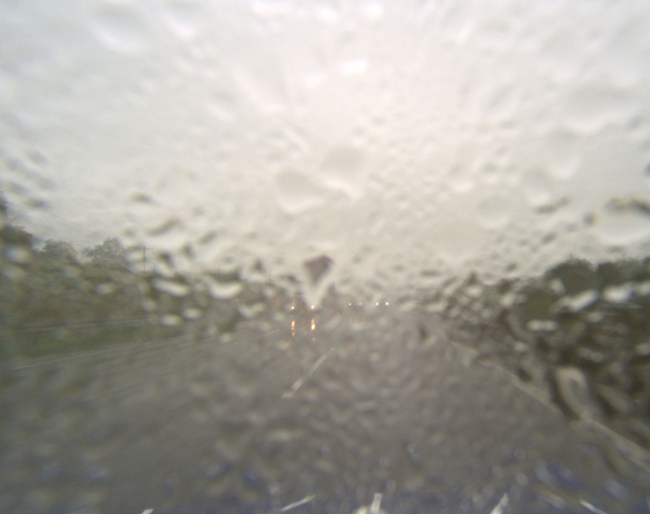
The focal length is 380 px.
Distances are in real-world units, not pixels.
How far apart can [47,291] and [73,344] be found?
8456 millimetres

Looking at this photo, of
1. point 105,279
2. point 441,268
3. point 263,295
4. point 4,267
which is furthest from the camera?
point 263,295

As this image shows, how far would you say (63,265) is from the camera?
25.3 metres

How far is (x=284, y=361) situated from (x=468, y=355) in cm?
503

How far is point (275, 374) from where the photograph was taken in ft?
27.8

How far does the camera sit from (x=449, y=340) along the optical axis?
1353cm

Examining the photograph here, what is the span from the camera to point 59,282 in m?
24.4

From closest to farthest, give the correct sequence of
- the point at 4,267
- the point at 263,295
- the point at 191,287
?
the point at 4,267 < the point at 191,287 < the point at 263,295

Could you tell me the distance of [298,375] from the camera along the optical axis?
27.2 ft

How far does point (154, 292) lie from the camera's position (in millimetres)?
31121

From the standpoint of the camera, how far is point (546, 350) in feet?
29.3

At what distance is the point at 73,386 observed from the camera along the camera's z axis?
7.83 m

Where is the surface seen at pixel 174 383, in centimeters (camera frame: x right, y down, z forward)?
(-300, 262, 812)

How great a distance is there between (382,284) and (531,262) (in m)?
1.09

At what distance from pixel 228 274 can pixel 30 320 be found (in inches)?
1423

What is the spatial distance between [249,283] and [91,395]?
51101mm

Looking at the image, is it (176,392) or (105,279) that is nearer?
(176,392)

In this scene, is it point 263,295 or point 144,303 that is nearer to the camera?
point 144,303

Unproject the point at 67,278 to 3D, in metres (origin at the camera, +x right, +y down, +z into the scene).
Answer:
(-14.66, 1.42, 24.75)

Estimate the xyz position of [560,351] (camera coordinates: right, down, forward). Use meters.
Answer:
(5.31, 2.11, 7.80)

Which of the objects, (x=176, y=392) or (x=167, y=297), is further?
(x=167, y=297)

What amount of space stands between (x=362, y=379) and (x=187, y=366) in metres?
5.20

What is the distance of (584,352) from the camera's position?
6.72 metres
